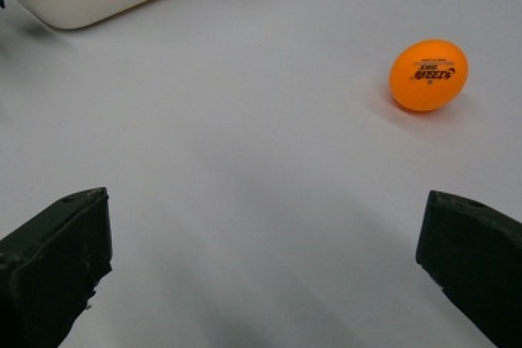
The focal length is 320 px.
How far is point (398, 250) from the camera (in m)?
0.141
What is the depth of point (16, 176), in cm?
18.4
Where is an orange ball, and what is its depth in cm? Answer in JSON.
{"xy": [429, 71], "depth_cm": 16.9}
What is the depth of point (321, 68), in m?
0.227
